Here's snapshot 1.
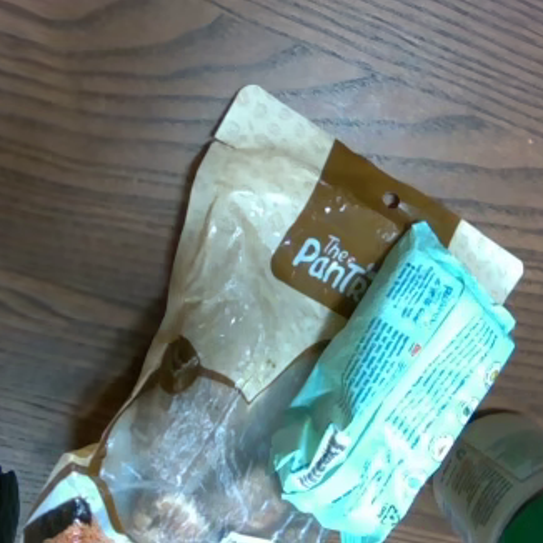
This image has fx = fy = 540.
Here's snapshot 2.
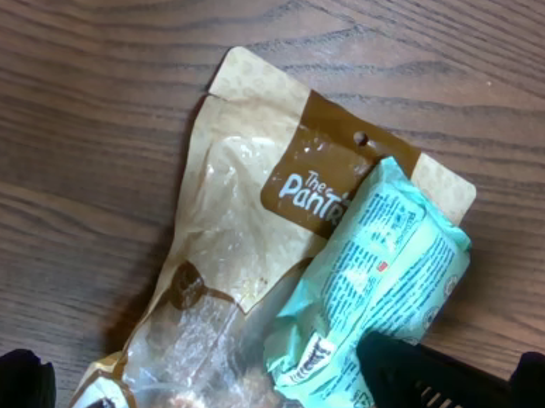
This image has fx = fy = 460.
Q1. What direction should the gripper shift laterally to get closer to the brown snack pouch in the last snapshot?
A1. left

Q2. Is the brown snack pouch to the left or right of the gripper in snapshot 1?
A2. left

